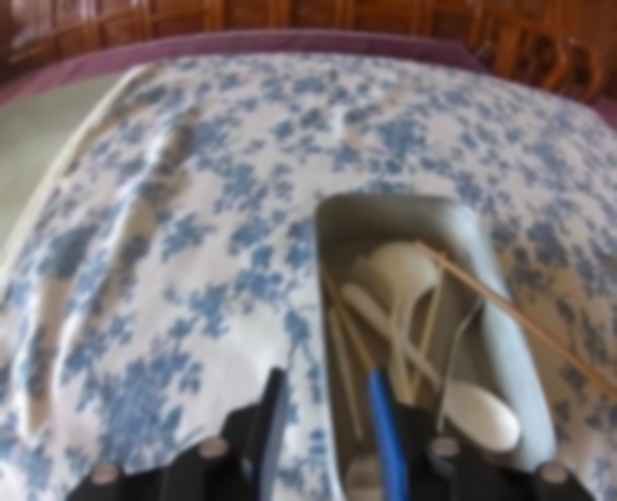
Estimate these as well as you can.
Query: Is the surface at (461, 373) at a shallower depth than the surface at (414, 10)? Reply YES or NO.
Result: YES
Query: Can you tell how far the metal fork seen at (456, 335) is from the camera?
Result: Measured from the camera, the metal fork seen at (456, 335) is 0.233 metres away.
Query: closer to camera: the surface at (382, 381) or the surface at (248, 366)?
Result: Measured from the camera, the closer of the surface at (382, 381) and the surface at (248, 366) is the surface at (382, 381).
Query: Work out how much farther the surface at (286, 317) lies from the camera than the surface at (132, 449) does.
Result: The surface at (286, 317) sits deeper in the scene than the surface at (132, 449), by 0.068 metres.
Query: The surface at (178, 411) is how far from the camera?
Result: The distance between the lens and the surface at (178, 411) is 0.205 metres.
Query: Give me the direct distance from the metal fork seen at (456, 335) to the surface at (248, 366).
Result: The direct distance between the metal fork seen at (456, 335) and the surface at (248, 366) works out to 0.144 metres.
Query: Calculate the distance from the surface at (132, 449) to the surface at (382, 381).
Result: The straight-line distance between the surface at (132, 449) and the surface at (382, 381) is 0.174 metres.
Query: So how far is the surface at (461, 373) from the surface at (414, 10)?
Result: Measured in 3D, the distance from the surface at (461, 373) to the surface at (414, 10) is 1.259 metres.
